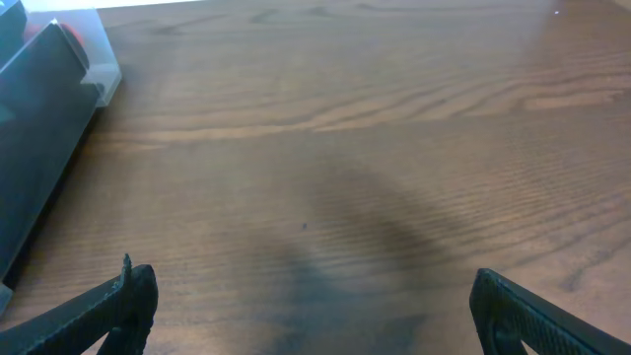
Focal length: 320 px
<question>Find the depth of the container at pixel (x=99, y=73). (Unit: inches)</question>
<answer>Approximately 13 inches.</answer>
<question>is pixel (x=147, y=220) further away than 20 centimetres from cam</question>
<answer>yes</answer>
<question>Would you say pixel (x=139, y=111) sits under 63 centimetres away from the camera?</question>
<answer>yes</answer>
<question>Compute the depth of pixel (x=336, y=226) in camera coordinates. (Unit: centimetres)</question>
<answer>25 centimetres, roughly.</answer>
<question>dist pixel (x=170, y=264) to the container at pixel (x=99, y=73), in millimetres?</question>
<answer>approx 243 millimetres</answer>
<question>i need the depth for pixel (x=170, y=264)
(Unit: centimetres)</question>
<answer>Approximately 23 centimetres.</answer>
